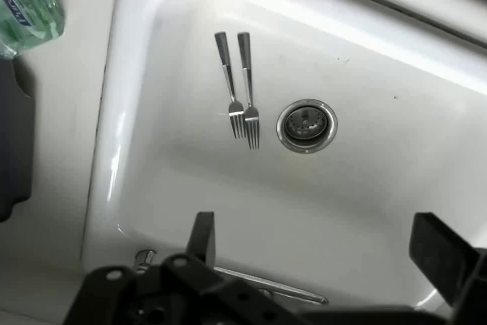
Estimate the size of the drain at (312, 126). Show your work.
True size ≈ 11.4 cm
Edge pixels: (276, 126), (336, 126)
Size in the image = 336 - 276 = 60 px
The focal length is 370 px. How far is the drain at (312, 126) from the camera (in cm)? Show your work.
Depth = focal length × true size / size in the image = 370 × 11.4 / 60 = 70.3 cm
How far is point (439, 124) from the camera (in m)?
0.676
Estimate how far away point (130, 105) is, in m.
0.479
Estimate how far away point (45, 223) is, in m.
0.603
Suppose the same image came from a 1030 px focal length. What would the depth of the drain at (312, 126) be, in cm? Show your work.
Depth = focal length × true size / size in the image = 1030 × 11.4 / 60 = 195.7 cm
